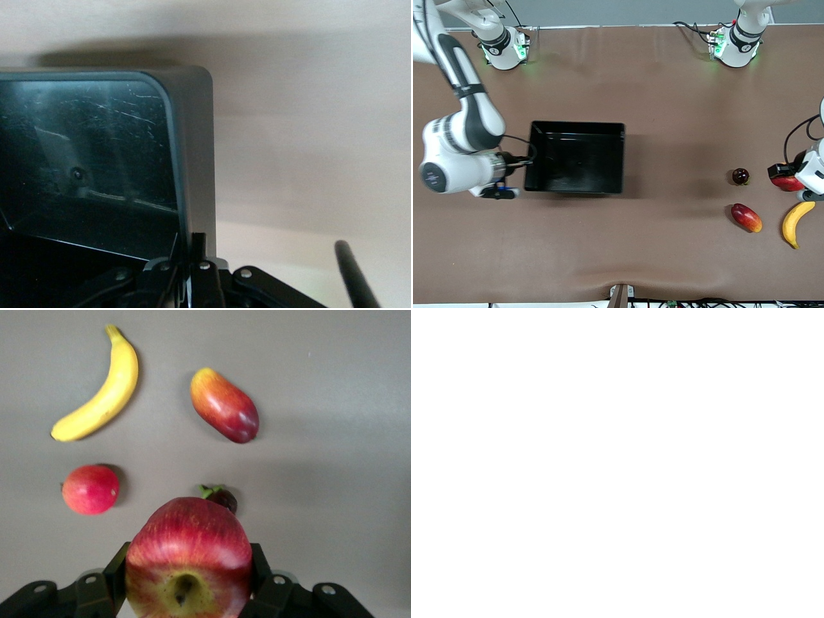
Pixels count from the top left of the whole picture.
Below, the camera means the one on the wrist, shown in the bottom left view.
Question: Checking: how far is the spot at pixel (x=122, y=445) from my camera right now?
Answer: 0.406 meters.

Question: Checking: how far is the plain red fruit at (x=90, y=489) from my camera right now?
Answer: 0.356 meters.

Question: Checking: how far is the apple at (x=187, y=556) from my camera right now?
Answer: 0.115 meters.

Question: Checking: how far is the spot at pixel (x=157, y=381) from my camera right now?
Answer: 0.382 meters.

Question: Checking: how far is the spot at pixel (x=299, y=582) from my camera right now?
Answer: 0.450 meters.

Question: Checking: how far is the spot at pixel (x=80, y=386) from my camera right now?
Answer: 0.387 meters.

